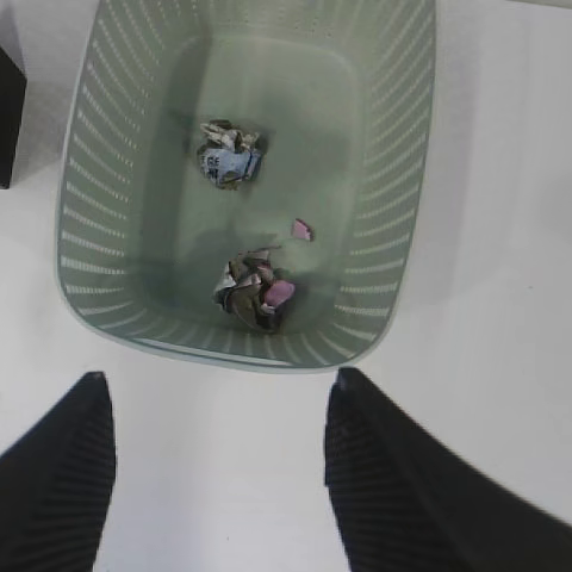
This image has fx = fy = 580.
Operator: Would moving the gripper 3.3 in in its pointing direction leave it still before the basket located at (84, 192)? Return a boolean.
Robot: True
